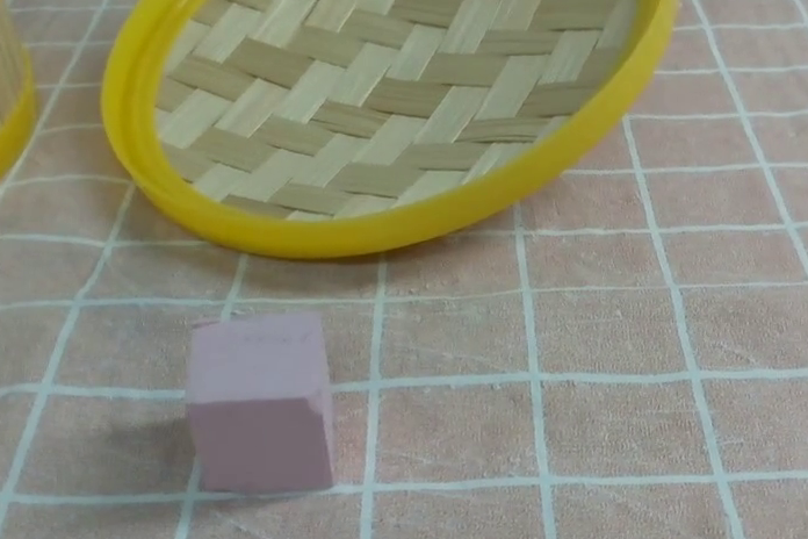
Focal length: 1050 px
* **grip width for the pink cube near (257, 366) (mm):** 36
* **sensor-to-pink cube near (257, 366) distance (mm):** 272
